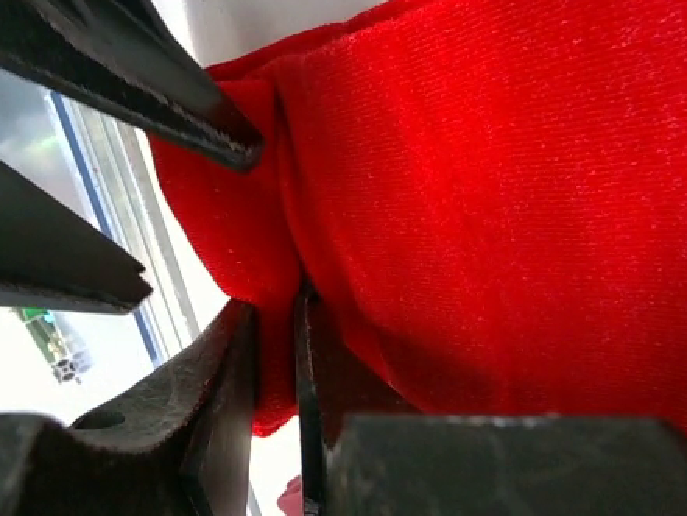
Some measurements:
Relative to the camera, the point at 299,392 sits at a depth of 3.5 in.
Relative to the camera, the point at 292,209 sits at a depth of 5.2 in.
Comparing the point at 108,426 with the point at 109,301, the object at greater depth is the point at 109,301.
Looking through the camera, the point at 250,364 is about 4.8 in away.
